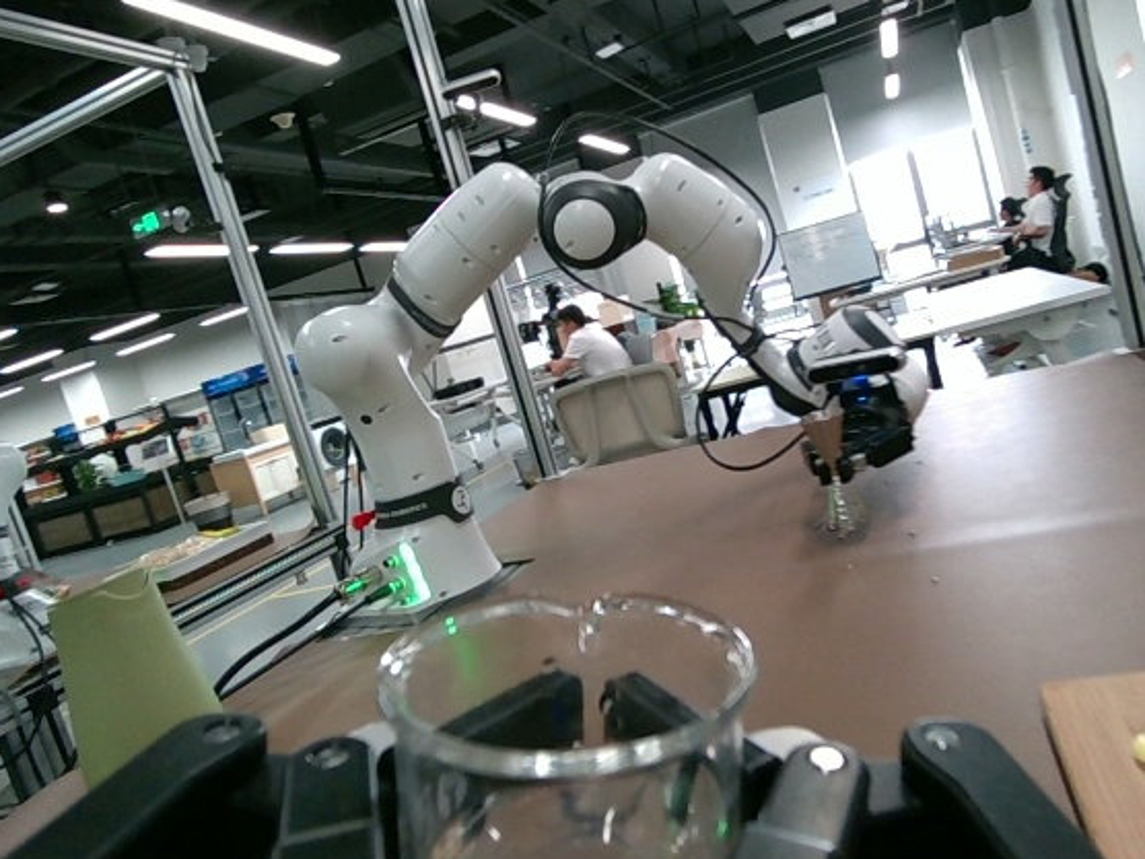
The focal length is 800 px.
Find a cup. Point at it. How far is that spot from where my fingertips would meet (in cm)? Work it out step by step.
Where the fingertips would meet: at (603, 685), depth ≈ 16.4 cm
Cup: at (501, 763), depth ≈ 10.0 cm
Ahead = object depth − fingertip depth = 10.0 − 16.4 = -6.4 cm
Right of the fingertips ≈ -0.9 cm
Down from the fingertips ≈ -1.3 cm
Distance = √(ahead² + right² + down²) = √((-6.4)² + (-0.9)² + (-1.3)²) = 6.6 cm
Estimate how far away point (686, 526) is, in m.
1.07
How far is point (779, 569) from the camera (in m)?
0.82
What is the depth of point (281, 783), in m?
0.10
